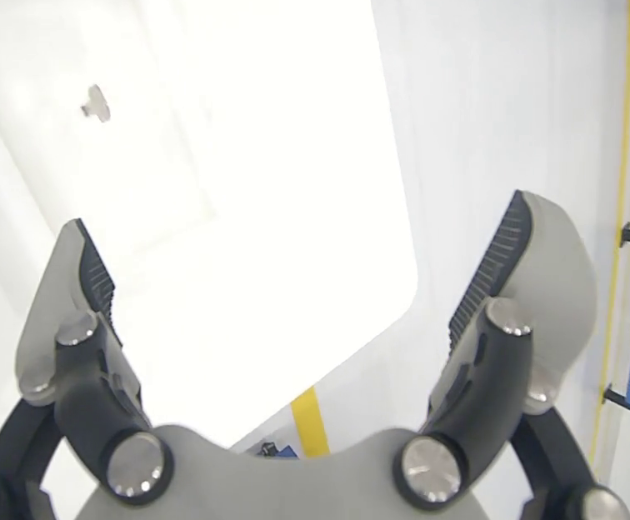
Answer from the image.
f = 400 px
spatial distance the key at [96, 102] to the point at [155, 280]:
16.5cm
the point at [378, 444] ↔ the point at [288, 328] distance:
42.4cm
straight-line distance the point at [67, 363] to the point at [579, 191]:
280.5cm
range to the key at [96, 102]:
28.4cm
viewer distance to the point at [67, 363]:
7.9cm
the point at [132, 217] distance from viewpoint:
33.2cm
the point at [579, 191] distance from lens:
236.7cm
